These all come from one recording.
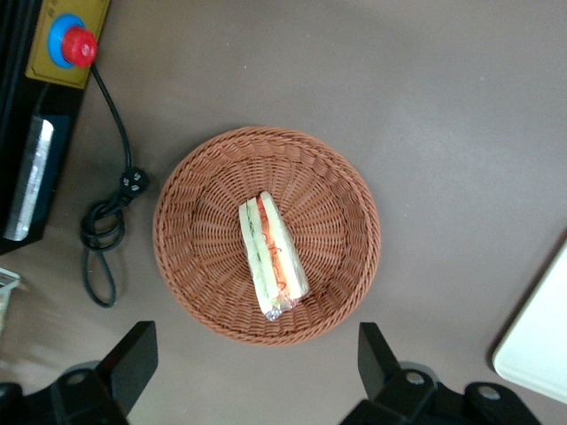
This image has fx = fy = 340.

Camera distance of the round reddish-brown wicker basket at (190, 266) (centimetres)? The estimated depth of the round reddish-brown wicker basket at (190, 266) from the camera is 48.7 centimeters.
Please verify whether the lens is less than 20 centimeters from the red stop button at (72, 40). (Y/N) N.
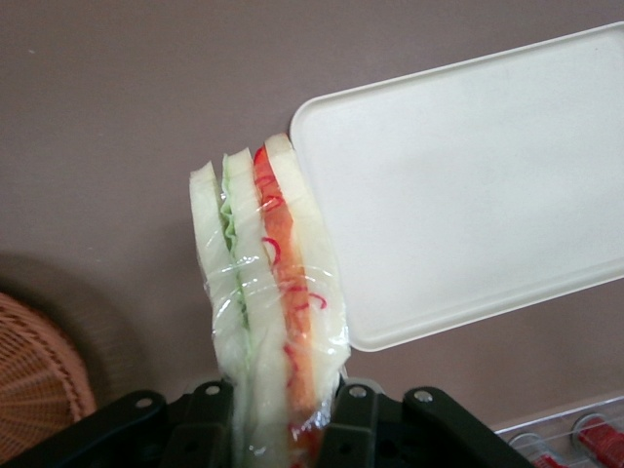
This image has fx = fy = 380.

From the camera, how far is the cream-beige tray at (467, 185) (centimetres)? Along the camera's viewing axis, the cream-beige tray at (467, 185) is 39.6 centimeters out.
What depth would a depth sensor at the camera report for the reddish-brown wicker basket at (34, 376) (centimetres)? The reddish-brown wicker basket at (34, 376) has a depth from the camera of 36.4 centimeters.
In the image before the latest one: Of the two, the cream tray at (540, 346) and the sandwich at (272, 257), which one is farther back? Between the cream tray at (540, 346) and the sandwich at (272, 257), the object deeper in the scene is the cream tray.
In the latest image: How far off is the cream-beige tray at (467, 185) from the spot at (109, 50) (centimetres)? Measured point to point, the spot at (109, 50) and the cream-beige tray at (467, 185) are 37.1 centimeters apart.
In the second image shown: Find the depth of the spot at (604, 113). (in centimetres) The z-distance from the camera to the spot at (604, 113) is 39.8 centimeters.
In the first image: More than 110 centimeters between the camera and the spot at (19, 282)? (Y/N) N.
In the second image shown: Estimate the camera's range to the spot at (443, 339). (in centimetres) The spot at (443, 339) has a depth from the camera of 42.1 centimeters.
